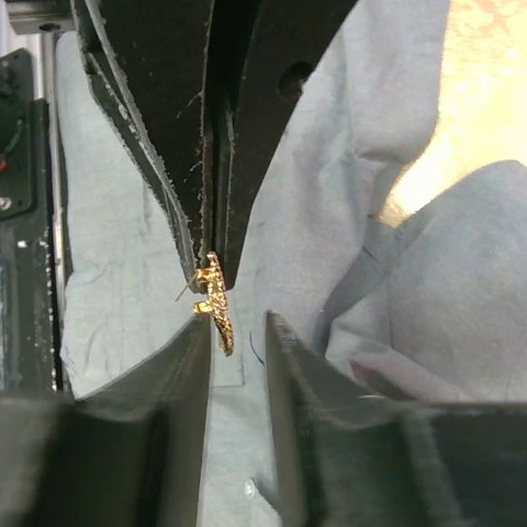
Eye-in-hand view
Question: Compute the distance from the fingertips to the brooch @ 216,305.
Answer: 1.6 centimeters

